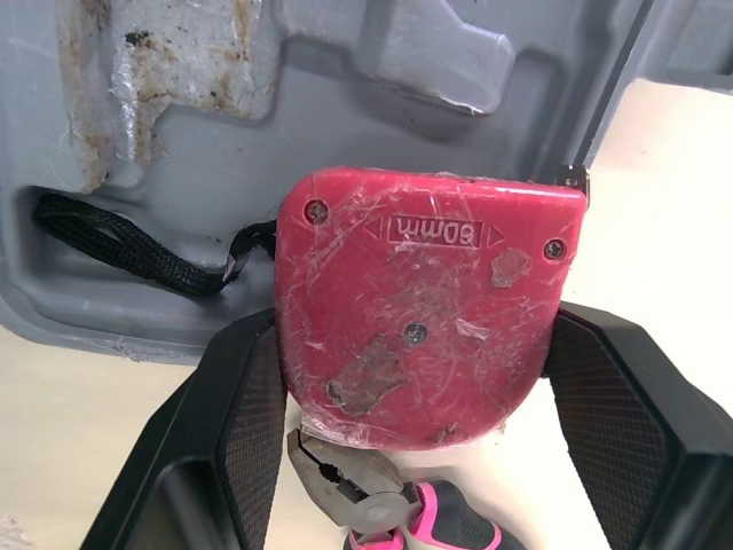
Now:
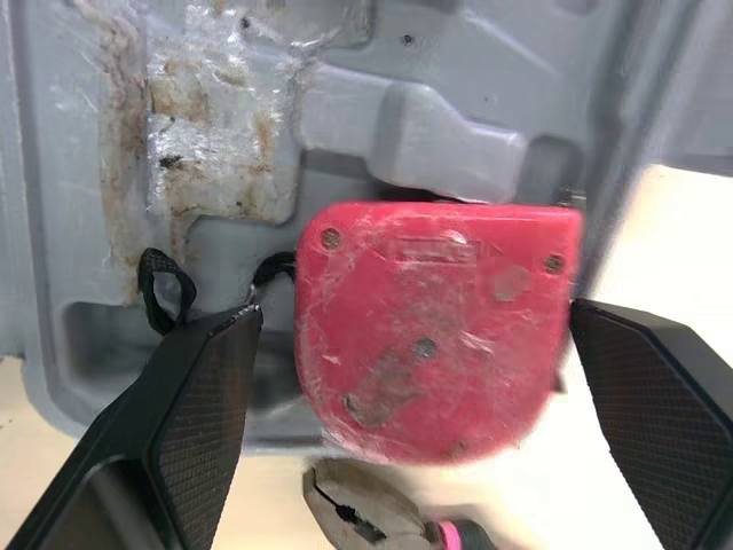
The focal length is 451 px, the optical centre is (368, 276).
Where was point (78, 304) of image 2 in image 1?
[31, 187]
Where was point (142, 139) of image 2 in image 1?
[106, 5]
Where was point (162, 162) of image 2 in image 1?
[127, 37]
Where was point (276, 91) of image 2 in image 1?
out of view
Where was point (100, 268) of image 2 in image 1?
[57, 146]
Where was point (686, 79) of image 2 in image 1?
out of view
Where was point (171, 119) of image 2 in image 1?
out of view
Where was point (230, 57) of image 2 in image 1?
out of view
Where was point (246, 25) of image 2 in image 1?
out of view
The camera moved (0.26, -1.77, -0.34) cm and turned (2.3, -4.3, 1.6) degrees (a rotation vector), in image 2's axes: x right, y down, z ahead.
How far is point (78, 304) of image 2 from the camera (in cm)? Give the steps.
Same point in image 1: (31, 187)
Lens distortion: small
With the camera's turn undone = (31, 187) rotated by (-2.3, 4.3, -1.6) degrees = (81, 218)
Shift in y = 218 - 304 = -86 px
Pixels from centre = 218 - 276 = -58 px
Depth = (focal length × move down - pixels from centre × move ahead) / shift = (451 × (-1.77) - (-58) × (-0.34)) / (-86) = (-798.27 - 19.72) / (-86) = -817.99 / (-86) = 9.5 cm
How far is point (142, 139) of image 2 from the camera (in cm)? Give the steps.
Same point in image 1: (106, 5)
Lens distortion: small
With the camera's turn undone = (106, 5) rotated by (-2.3, 4.3, -1.6) degrees = (148, 45)
Shift in y = 45 - 139 = -94 px
Pixels from centre = 45 - 276 = -231 px
Depth = (focal length × move down - pixels from centre × move ahead) / shift = (451 × (-1.77) - (-231) × (-0.34)) / (-94) = (-798.27 - 78.54) / (-94) = -876.81 / (-94) = 9.3 cm
